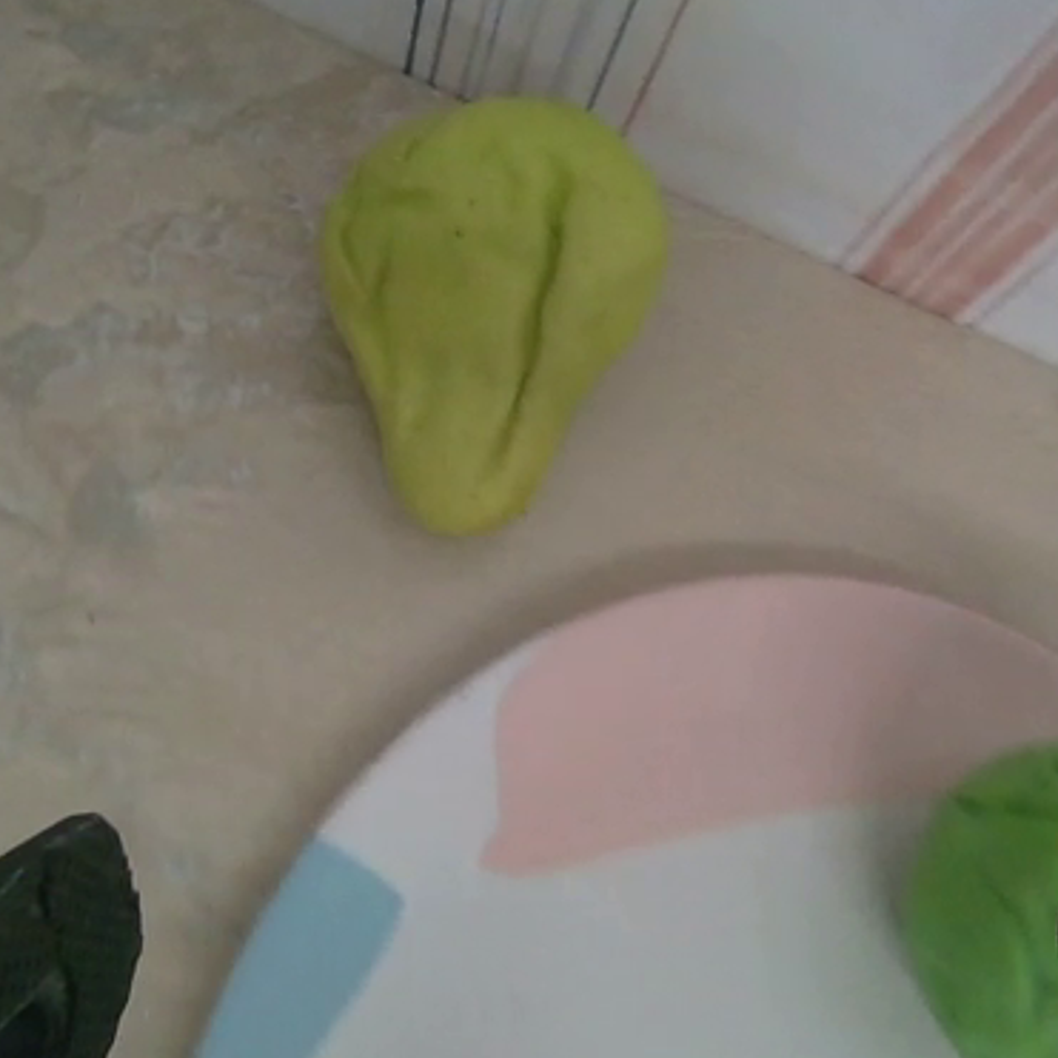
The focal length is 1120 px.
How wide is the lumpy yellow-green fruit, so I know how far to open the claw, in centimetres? 6.2
